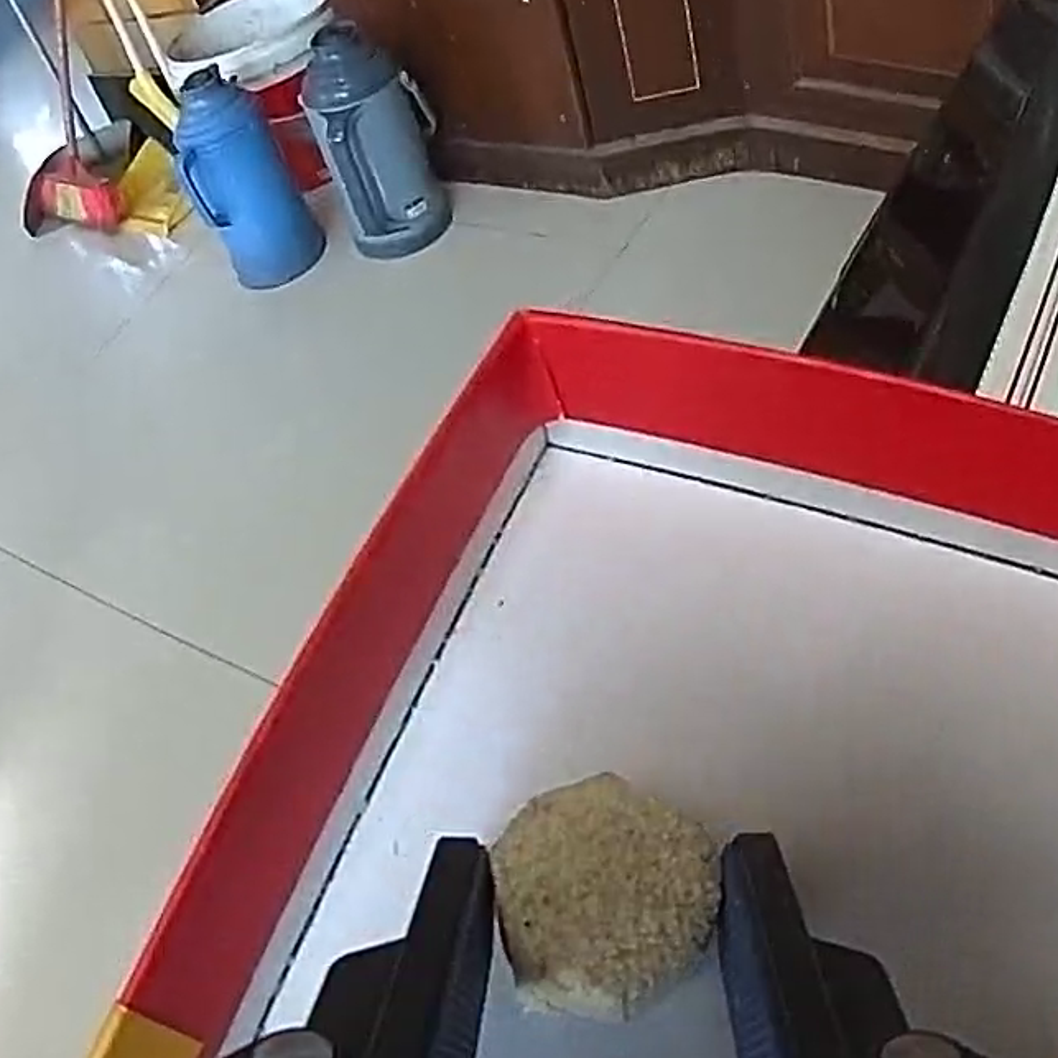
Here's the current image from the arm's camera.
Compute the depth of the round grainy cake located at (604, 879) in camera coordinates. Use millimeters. 113 millimeters
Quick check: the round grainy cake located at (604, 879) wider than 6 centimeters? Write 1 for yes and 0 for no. 0
